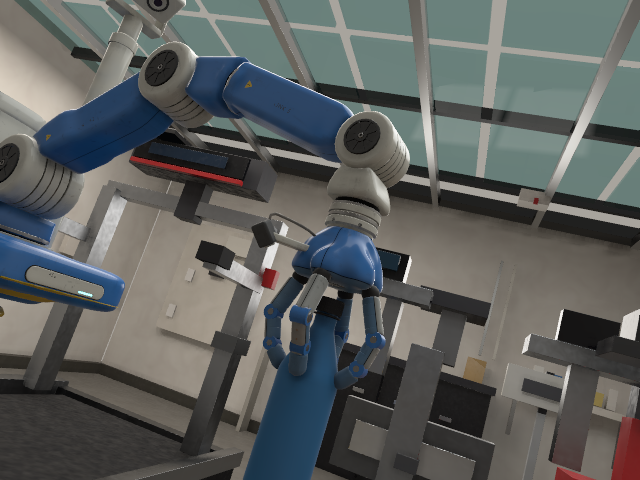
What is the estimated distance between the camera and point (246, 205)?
707.0 cm

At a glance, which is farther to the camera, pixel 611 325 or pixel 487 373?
pixel 487 373

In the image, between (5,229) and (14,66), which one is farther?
(14,66)

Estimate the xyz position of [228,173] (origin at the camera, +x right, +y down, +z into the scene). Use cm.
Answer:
(-59.2, -43.1, 340.3)

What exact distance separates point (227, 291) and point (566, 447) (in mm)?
4755

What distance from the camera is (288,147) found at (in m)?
6.033

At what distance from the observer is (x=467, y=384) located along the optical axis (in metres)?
5.231

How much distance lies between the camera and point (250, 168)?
11.373 feet

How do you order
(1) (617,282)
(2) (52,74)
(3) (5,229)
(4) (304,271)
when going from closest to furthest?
1. (4) (304,271)
2. (3) (5,229)
3. (2) (52,74)
4. (1) (617,282)

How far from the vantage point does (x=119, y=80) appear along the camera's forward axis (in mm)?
1118

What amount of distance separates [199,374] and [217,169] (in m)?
3.889

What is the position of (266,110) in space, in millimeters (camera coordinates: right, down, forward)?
(-67, -163, 661)

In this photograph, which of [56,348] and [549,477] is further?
[549,477]

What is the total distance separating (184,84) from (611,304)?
6017mm

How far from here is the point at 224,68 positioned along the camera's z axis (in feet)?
2.336

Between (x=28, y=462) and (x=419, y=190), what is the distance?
493.5 cm

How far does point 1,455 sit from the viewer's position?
89.83 inches

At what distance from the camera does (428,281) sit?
6.204m

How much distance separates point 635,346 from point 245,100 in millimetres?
2149

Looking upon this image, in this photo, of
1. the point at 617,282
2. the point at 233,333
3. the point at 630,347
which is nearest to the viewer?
the point at 630,347

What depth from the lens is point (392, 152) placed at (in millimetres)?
573

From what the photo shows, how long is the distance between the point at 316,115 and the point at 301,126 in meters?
0.022

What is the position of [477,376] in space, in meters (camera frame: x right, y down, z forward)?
(1.679, 1.455, 5.601)
